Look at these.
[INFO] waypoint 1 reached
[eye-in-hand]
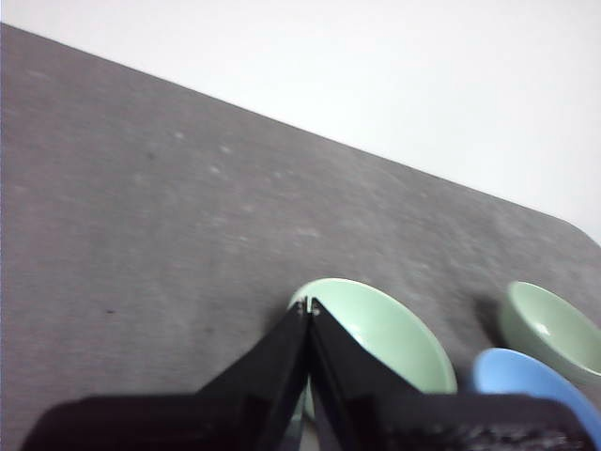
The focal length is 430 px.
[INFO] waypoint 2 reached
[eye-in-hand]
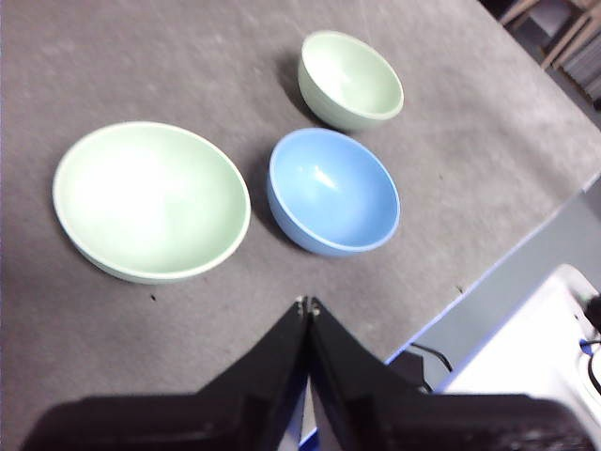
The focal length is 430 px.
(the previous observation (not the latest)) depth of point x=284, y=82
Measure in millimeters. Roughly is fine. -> 759
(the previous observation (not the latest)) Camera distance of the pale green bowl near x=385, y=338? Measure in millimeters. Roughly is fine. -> 376
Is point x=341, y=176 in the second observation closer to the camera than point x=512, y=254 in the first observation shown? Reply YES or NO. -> YES
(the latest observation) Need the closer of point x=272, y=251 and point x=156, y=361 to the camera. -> point x=156, y=361
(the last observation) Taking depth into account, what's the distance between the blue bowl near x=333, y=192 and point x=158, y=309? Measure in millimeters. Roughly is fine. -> 220
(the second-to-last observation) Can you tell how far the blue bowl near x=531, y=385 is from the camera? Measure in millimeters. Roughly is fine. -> 401
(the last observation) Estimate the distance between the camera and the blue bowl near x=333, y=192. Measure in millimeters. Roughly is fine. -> 464
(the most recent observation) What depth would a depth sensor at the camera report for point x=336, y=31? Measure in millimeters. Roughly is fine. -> 650
